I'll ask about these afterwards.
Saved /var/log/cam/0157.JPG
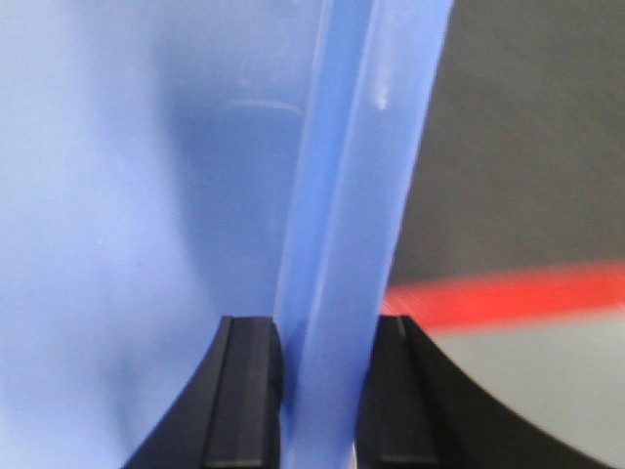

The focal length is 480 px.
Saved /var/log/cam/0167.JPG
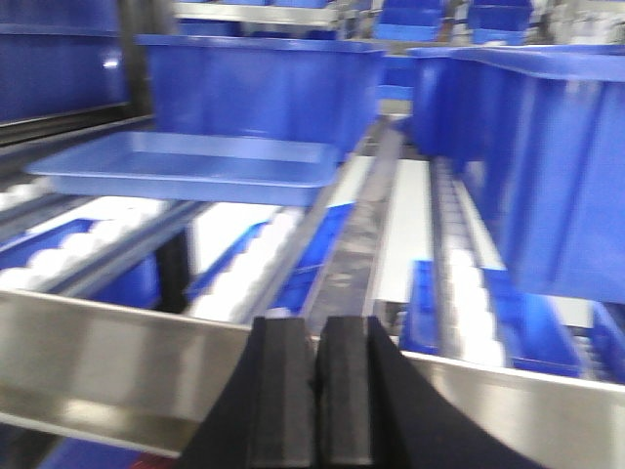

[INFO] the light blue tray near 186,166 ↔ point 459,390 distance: 50 cm
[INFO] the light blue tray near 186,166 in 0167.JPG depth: 65 cm
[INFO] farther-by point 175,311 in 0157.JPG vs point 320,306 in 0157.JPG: 7 cm
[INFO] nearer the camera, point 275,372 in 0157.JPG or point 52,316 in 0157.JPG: point 275,372 in 0157.JPG
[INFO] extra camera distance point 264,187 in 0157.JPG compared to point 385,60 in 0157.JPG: 7 cm
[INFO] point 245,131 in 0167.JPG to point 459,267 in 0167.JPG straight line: 43 cm
